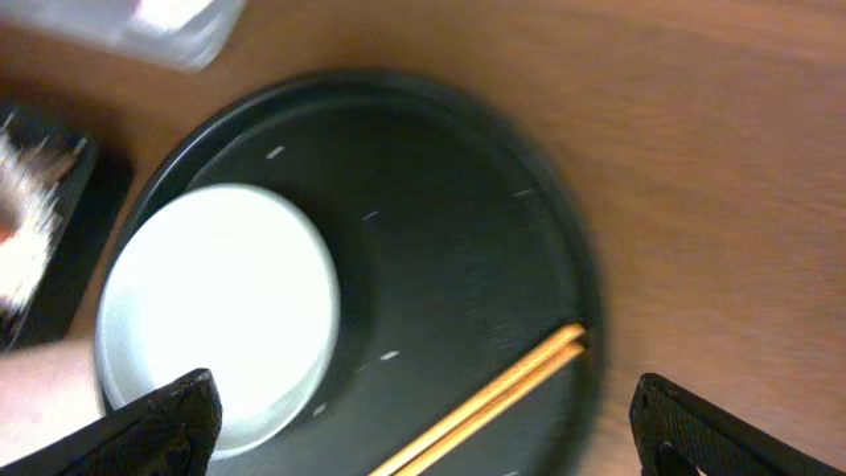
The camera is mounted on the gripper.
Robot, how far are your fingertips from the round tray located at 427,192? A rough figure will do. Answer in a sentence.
Measured at the fingertips, my distance to the round tray located at 427,192 is 9 inches.
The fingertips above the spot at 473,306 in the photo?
No.
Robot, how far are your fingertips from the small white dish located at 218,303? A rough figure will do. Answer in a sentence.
Measured at the fingertips, my distance to the small white dish located at 218,303 is 11 inches.
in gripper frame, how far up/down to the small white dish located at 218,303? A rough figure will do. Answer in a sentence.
For the arm to point straight at the small white dish located at 218,303, its up/down shift in the gripper's own frame is 4 inches down.
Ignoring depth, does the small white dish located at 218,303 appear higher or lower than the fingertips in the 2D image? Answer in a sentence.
The small white dish located at 218,303 is higher in the 2D image.
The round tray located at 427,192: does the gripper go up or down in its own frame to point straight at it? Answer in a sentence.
In the gripper's own frame, pointing straight at the round tray located at 427,192 requires the gripper to move down.
